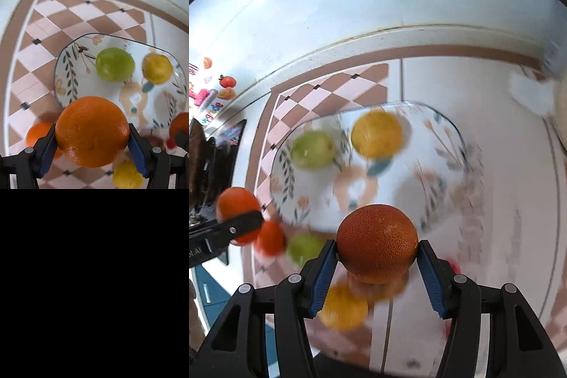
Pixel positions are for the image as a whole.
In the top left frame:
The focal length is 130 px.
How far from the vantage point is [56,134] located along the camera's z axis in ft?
0.302

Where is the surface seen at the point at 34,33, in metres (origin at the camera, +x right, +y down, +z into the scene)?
(-0.116, -0.117, 0.199)

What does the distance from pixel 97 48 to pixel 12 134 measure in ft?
0.723

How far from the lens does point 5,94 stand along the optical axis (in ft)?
0.602

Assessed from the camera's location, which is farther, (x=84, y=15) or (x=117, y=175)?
(x=84, y=15)

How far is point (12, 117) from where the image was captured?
184 mm

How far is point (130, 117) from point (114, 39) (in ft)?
0.464

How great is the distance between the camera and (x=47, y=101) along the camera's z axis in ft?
0.654

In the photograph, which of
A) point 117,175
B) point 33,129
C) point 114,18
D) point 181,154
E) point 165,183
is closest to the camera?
point 165,183

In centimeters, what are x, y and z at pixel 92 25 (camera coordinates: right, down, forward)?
(-0.3, -13.7, 22.3)

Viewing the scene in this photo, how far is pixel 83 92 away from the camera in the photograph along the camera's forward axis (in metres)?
0.204

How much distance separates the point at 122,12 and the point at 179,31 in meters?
0.201

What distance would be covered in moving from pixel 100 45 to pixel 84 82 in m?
0.071

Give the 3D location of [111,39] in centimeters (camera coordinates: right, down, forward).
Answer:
(3.0, -9.6, 20.2)

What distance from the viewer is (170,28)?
0.885 ft

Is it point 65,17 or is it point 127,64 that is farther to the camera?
point 65,17

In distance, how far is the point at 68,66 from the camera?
194 mm

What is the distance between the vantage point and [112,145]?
0.085 metres

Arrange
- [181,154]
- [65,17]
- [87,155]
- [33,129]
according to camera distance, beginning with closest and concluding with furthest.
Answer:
[87,155], [33,129], [65,17], [181,154]

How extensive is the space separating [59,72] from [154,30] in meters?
0.253

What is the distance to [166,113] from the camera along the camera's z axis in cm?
23.1

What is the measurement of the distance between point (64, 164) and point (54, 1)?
1.102 ft

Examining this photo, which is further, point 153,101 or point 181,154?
point 181,154
